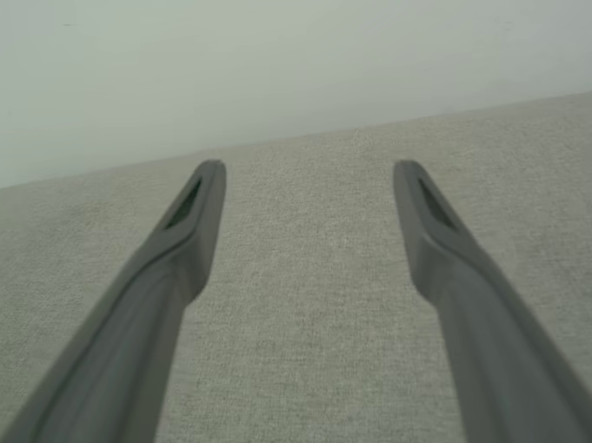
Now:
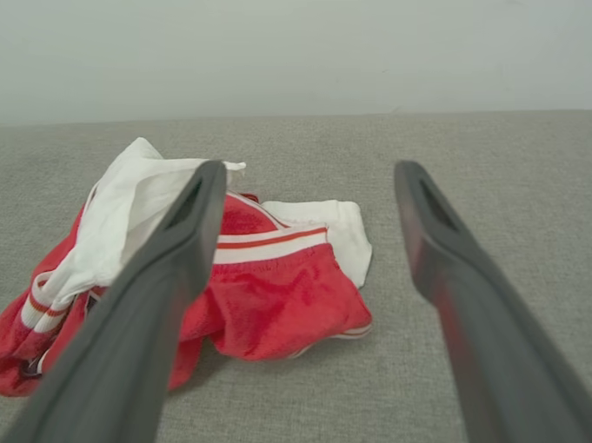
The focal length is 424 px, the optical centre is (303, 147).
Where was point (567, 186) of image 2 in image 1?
out of view
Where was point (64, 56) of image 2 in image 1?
[102, 101]
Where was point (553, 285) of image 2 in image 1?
out of view
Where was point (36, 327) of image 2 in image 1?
hidden
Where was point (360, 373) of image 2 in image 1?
[440, 439]
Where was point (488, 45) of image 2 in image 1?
[538, 24]
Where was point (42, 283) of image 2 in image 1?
hidden
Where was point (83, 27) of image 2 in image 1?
[115, 70]
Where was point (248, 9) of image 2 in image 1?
[272, 26]
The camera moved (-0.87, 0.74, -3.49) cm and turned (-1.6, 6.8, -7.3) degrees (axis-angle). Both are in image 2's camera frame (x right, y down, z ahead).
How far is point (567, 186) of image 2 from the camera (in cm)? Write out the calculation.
In image 1: out of view, so can't triangulate
Depth by eye ≈ 33.7 cm
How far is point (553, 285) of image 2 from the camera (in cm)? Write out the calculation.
In image 1: out of view, so can't triangulate
Depth by eye ≈ 26.1 cm
